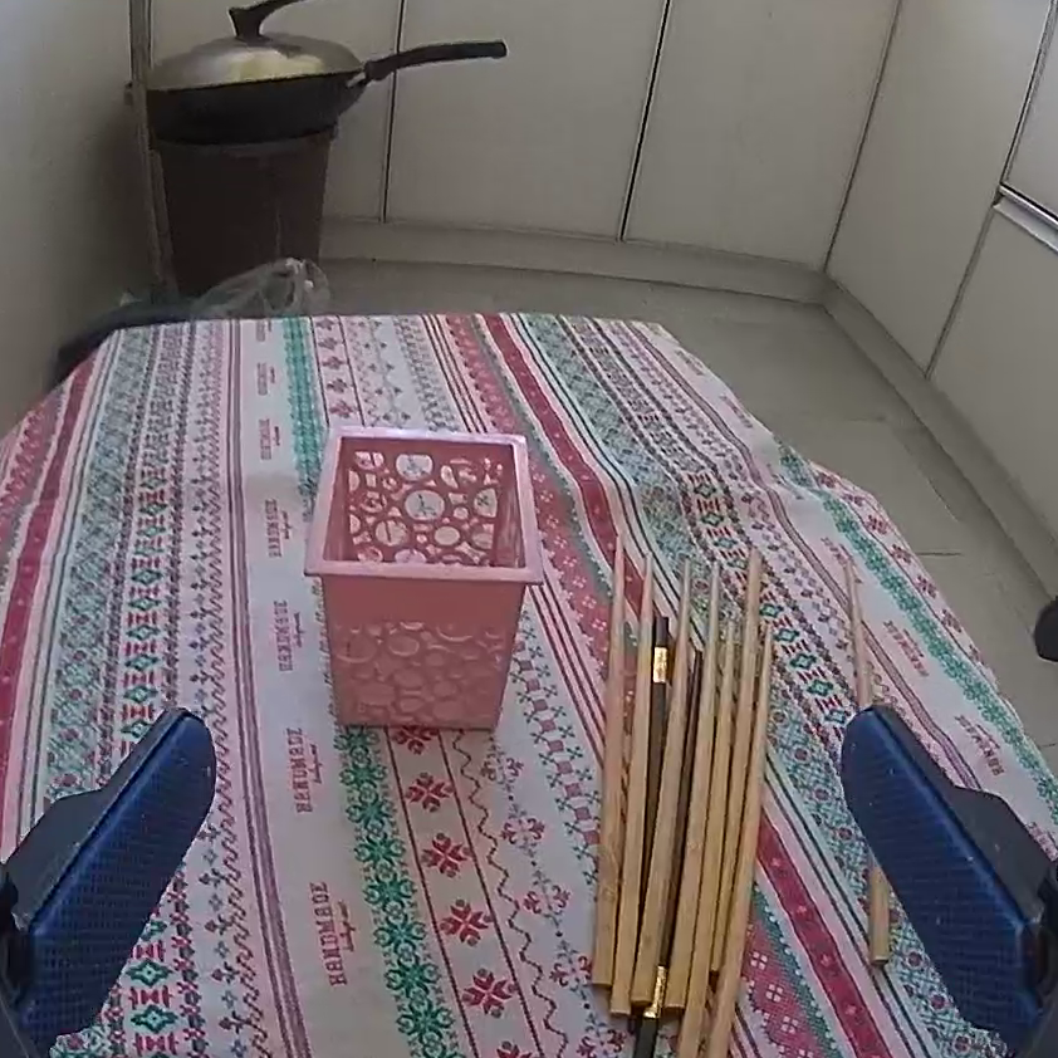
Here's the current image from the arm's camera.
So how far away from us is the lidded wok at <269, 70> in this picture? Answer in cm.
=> about 76.7 cm
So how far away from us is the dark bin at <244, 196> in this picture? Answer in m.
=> about 0.880 m
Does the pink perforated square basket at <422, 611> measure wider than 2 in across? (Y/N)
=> Y
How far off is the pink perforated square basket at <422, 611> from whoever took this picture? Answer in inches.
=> about 10.2 in
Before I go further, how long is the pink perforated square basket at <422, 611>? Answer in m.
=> about 0.118 m
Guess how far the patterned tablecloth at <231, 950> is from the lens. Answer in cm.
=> about 22.3 cm
